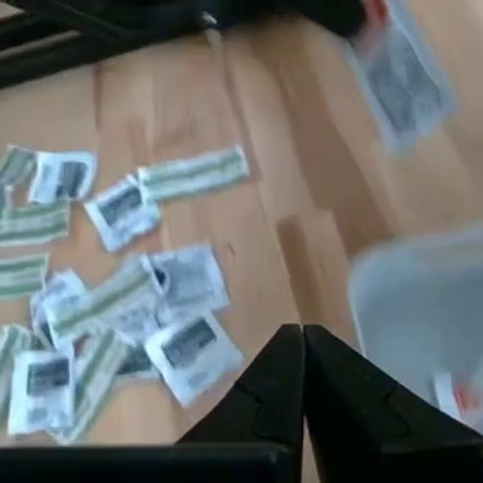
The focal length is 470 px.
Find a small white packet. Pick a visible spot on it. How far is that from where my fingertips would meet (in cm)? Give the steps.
Where the fingertips would meet: at (308, 339), depth ≈ 10.9 cm
Small white packet: at (193, 354), depth ≈ 32.3 cm
Forward = object depth - fingertip depth = 32.3 - 10.9 = 21.4 cm
Right of the fingertips ≈ -5.8 cm
Down from the fingertips ≈ 4.7 cm
Straight-line distance = √(forward² + right² + down²) = √(21.4² + (-5.8)² + 4.7²) = 22.7 cm
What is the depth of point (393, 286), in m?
0.302
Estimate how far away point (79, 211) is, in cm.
38.3
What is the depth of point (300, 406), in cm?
6.8
